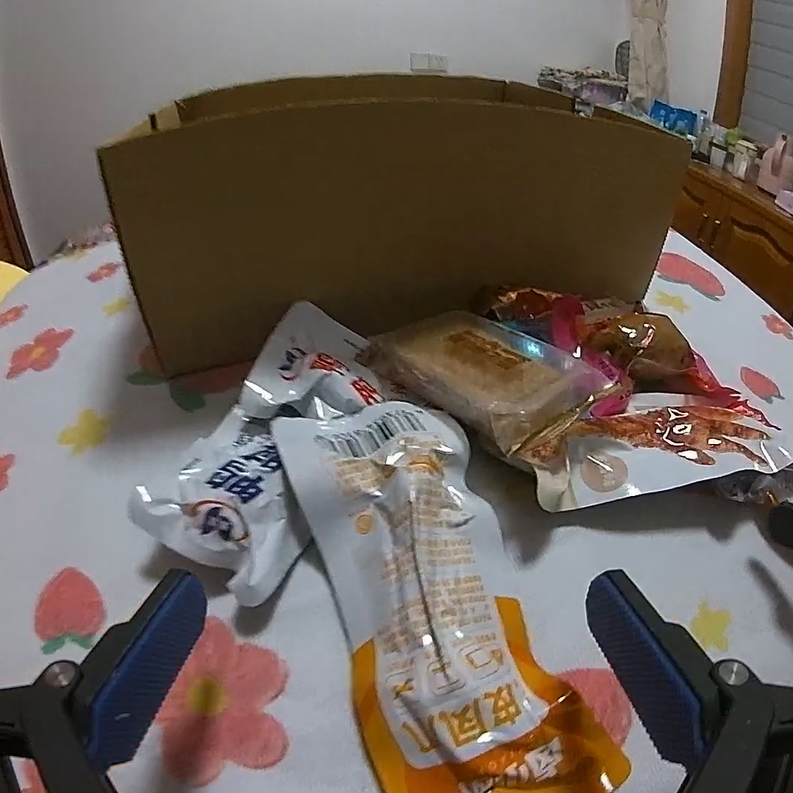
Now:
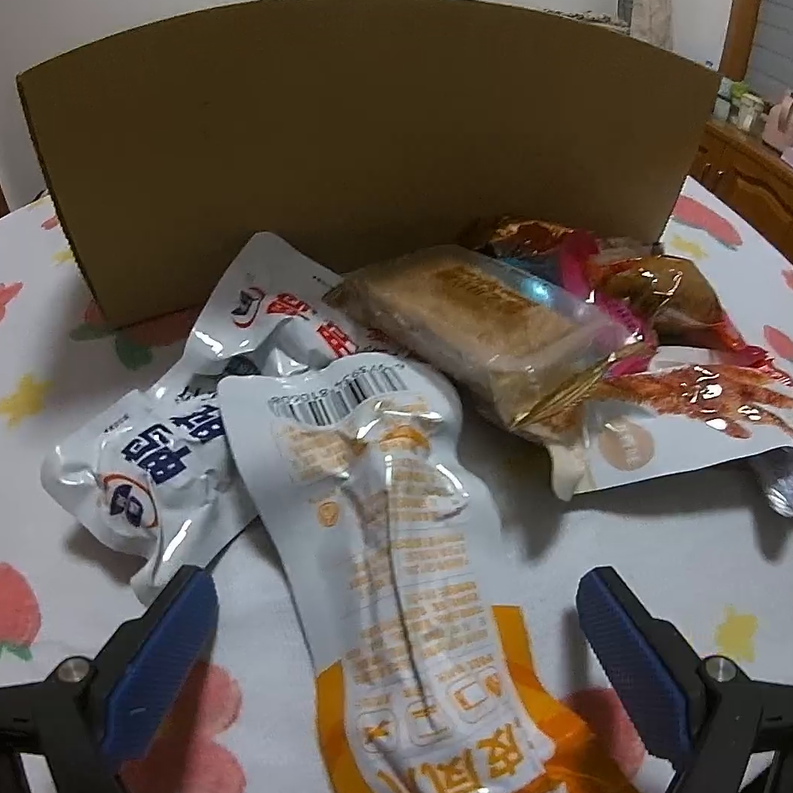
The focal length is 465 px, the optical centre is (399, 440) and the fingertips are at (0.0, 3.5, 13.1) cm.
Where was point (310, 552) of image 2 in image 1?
[348, 554]
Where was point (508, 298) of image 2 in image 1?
[506, 355]
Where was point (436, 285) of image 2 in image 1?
[448, 346]
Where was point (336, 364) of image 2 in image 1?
[367, 410]
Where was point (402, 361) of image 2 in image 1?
[421, 408]
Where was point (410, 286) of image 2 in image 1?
[427, 348]
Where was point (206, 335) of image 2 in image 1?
[258, 386]
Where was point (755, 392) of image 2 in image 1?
[723, 426]
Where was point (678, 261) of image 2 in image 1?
[654, 316]
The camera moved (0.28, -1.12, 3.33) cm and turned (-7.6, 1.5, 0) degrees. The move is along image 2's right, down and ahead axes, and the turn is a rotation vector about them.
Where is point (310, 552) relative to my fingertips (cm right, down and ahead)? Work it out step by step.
Same point in image 1: (348, 554)
Lens distortion: small
Without the rotation = (348, 554) rotated by (7.6, -1.5, 0) degrees = (337, 491)
Parallax in y = 491 − 552 = -61 px
Pixels from centre = 491 − 440 = 51 px
Depth = (focal length × move down − pixels from centre × move ahead) ÷ parallax = (465 × (-1.12) − 51 × 3.33) ÷ (-61) = (-520.8 − 169.83) ÷ (-61) = -690.63 ÷ (-61) = 11.3 cm
Right of the camera ≈ -2.3 cm
Down from the camera ≈ 2.8 cm
Offset = (right, down, depth) − fingertips = (-2.3, 2.8, 11.3) − (0.0, 3.5, 13.1) = (-2.3, -0.7, -1.8) cm
Is that point where the fingertips would close? maybe
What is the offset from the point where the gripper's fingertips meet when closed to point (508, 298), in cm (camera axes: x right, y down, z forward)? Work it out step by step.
Same point in image 1: (506, 355)
Lens distortion: too large to triangulate
Depth ≈ 14.2 cm
Right of the camera ≈ 3.5 cm
Down from the camera ≈ -4.6 cm
Offset = (right, down, depth) − fingertips = (3.5, -4.6, 14.2) − (0.0, 3.5, 13.1) = (3.5, -8.1, 1.1) cm
Is that point where the fingertips would close? no
